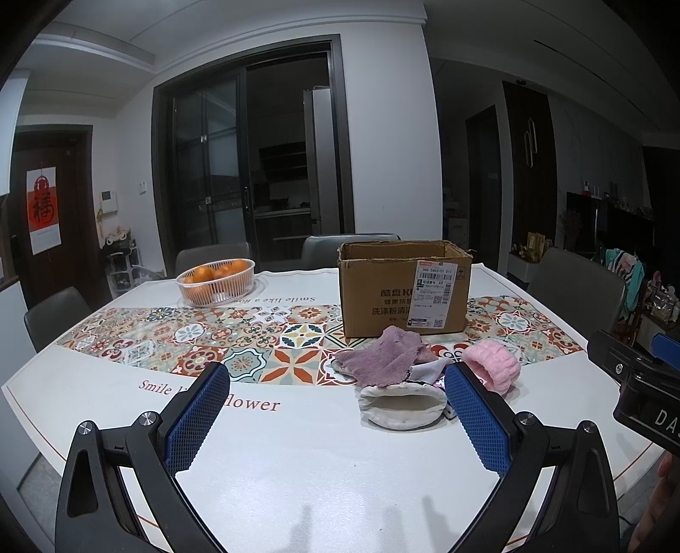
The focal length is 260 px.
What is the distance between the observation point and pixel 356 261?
423mm

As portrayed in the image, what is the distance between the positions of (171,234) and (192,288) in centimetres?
161.5

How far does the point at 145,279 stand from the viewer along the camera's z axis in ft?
5.636

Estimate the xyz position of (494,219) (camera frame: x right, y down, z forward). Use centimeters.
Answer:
(192.7, -85.2, 270.4)

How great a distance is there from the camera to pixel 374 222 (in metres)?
1.629

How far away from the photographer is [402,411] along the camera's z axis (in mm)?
280

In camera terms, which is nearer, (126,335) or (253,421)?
(253,421)

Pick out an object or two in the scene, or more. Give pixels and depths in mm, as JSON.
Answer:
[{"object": "purple fuzzy cloth", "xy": [385, 355], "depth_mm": 350}, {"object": "pink fluffy roll", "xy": [495, 366], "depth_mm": 283}, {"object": "patterned runner", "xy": [213, 336], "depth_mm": 512}, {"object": "white fabric pouch", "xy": [402, 406], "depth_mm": 282}, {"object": "table", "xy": [298, 460], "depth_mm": 243}, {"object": "open cardboard box", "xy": [404, 289], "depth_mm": 434}]

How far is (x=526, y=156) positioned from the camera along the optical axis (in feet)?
6.192

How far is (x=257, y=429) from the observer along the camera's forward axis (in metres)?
0.285

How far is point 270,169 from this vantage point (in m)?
3.523

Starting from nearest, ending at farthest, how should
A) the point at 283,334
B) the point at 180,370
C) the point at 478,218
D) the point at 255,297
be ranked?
the point at 180,370 → the point at 283,334 → the point at 255,297 → the point at 478,218

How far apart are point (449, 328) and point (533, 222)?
8.764 feet

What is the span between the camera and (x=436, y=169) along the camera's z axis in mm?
1473

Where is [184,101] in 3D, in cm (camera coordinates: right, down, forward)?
(-123.8, -152.3, 144.3)

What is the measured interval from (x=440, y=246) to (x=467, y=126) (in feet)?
11.920

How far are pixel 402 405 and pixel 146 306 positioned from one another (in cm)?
81.9

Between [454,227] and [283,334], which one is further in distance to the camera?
[454,227]
